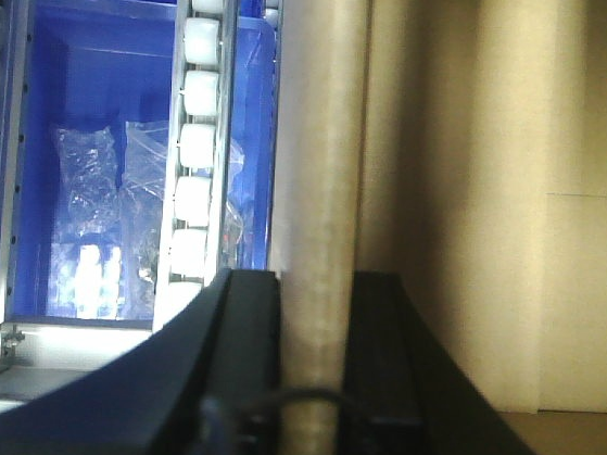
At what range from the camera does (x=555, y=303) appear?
1.053ft

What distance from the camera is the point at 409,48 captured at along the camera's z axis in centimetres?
31.1

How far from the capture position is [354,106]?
8.3cm

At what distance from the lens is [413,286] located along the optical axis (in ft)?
1.023

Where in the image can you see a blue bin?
(84, 99)

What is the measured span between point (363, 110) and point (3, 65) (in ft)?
1.215

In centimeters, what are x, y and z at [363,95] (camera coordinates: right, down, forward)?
(1.0, -2.1, 8.5)

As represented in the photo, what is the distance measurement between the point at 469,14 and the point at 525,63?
44 mm

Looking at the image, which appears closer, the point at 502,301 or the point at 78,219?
the point at 502,301

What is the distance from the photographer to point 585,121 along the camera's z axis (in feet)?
1.056

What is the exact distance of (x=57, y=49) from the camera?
0.811 meters

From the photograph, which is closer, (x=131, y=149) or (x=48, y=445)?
(x=48, y=445)

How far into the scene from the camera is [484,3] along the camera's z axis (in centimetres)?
31.4

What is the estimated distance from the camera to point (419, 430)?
0.075 meters

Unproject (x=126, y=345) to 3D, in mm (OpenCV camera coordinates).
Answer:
(-119, 80, 368)

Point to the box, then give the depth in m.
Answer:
(484, 174), 0.318 m

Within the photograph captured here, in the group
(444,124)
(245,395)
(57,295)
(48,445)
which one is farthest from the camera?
(57,295)

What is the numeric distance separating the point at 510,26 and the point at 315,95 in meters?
0.280

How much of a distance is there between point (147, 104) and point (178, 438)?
0.856m
